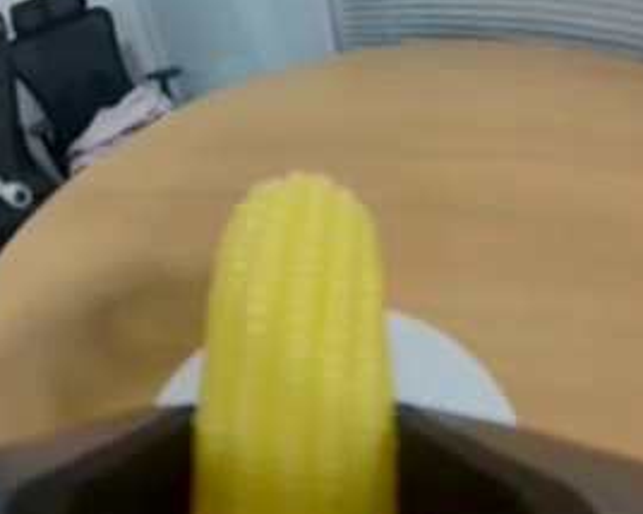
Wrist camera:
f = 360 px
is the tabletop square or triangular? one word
round
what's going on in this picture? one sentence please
a yellow corn cob is held upright in front of the camera over a round wooden-looking table with a white round object on it, and there's a black office chair in the background.
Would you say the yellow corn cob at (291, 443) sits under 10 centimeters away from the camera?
yes
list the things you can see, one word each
corn, table, plate, chair, cloth, gripper
